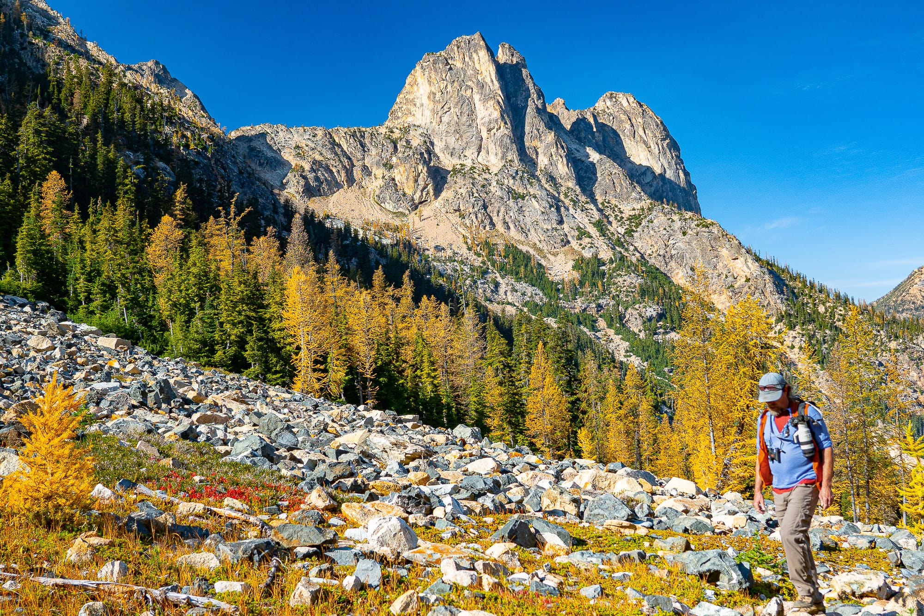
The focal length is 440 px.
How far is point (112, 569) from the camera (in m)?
4.898
